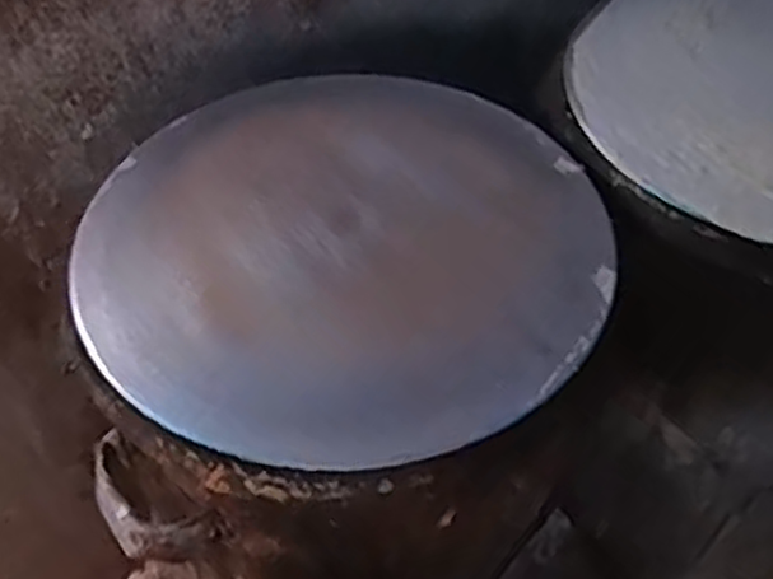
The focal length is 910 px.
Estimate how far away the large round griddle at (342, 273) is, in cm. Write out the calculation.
Endpoints: (69, 273), (615, 273)
Actual span ≈ 38.9 cm
Span in pixels = 615 − 69 = 546 px
Distance = focal length × actual span ÷ span in pixels = 910 × 38.9 ÷ 546 = 64.8 cm
